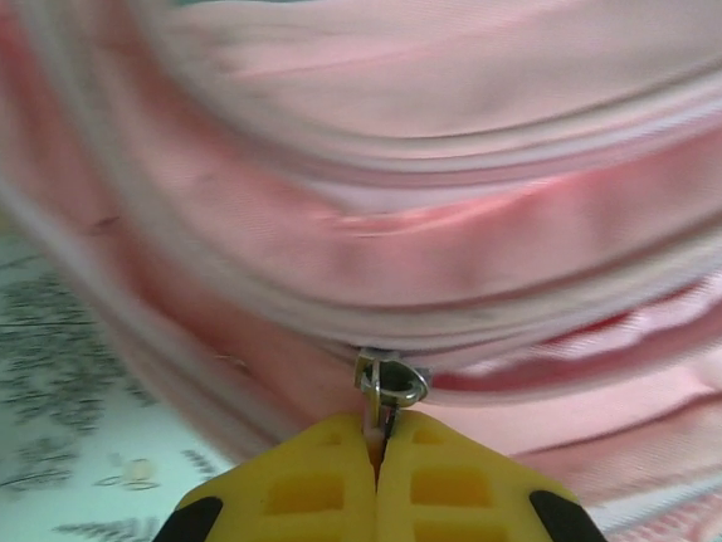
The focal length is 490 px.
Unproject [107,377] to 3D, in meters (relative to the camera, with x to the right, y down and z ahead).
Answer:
(-0.090, 0.038, 0.174)

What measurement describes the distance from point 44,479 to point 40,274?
69 mm

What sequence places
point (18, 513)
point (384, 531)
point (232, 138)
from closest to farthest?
point (384, 531) < point (232, 138) < point (18, 513)

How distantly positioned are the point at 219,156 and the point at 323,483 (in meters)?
0.084

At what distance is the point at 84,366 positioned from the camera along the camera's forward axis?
0.567 feet

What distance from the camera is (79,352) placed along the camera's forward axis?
173 millimetres

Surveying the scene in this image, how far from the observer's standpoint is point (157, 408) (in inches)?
6.98

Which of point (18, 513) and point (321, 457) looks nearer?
point (321, 457)

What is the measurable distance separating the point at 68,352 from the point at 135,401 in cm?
2.9

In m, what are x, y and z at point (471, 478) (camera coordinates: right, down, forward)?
(0.016, 0.030, 0.071)

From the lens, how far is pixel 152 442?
0.572 feet

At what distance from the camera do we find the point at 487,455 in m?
0.073

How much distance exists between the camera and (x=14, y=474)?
160mm

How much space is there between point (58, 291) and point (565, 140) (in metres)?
0.175

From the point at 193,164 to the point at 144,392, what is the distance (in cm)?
9.6

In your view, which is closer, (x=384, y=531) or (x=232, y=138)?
(x=384, y=531)

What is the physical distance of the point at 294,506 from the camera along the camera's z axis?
0.073 m

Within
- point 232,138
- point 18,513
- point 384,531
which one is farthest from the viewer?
point 18,513

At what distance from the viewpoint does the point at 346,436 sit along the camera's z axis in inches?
3.20

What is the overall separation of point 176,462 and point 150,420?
0.017 metres

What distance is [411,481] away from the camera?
69mm

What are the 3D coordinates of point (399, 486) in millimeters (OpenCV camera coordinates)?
(5, 29, 67)
